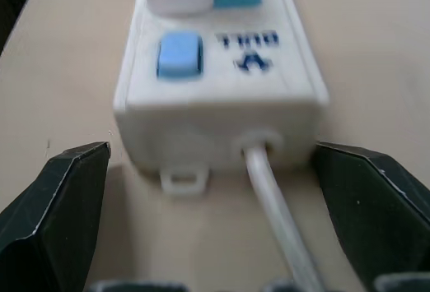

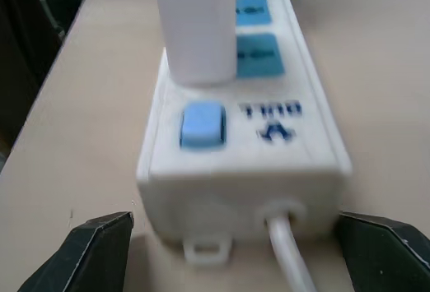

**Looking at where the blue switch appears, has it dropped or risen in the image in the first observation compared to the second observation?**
risen

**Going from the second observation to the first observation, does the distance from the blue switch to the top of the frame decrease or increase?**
decrease

